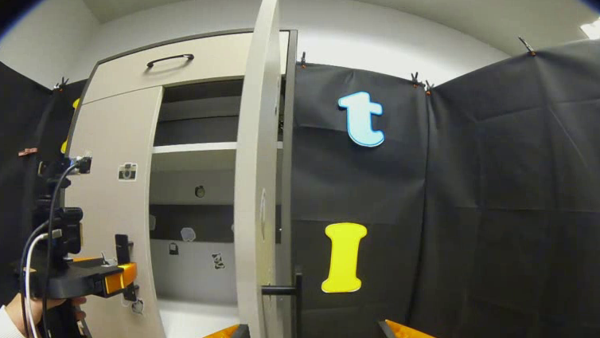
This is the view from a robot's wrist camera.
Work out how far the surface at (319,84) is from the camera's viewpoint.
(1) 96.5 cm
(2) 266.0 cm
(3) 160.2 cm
(1)
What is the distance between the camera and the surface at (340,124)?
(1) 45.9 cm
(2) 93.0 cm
(2)
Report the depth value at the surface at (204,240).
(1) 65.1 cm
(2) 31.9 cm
(1)
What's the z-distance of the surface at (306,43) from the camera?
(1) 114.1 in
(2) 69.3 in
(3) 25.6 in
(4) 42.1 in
(4)
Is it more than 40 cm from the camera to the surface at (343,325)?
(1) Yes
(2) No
(1)
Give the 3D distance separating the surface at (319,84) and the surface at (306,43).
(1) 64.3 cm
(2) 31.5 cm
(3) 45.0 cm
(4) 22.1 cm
(2)
